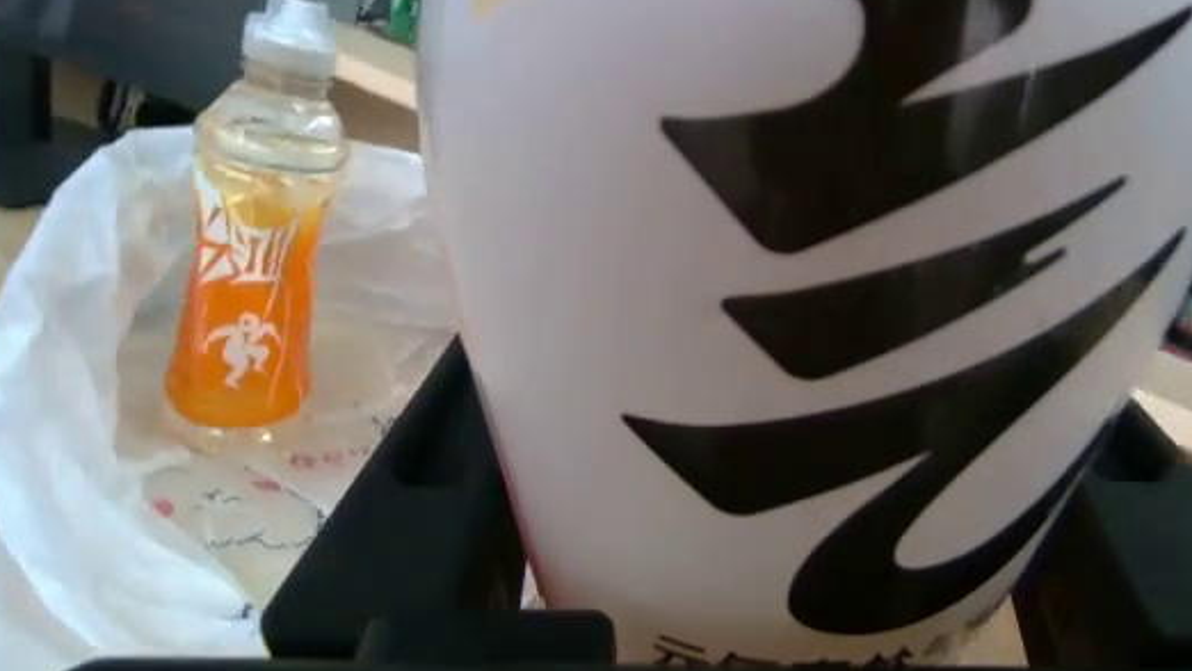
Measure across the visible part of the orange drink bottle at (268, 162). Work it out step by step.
True size ~ 21.9 cm
Endpoints: (238, 436), (286, 3)
Size in pixels = sqrt((286 - 238)**2 + (436 - 3)**2) = 436 px
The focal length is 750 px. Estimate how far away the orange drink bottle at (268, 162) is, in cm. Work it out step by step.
Distance from the camera = focal length * true size / size in pixels = 750 * 21.9 / 436 = 37.7 cm
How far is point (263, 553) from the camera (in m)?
0.341
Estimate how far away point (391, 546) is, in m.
0.072
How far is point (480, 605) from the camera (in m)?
0.075
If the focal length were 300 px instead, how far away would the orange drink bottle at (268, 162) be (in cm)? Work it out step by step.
Distance from the camera = focal length * true size / size in pixels = 300 * 21.9 / 436 = 15.1 cm
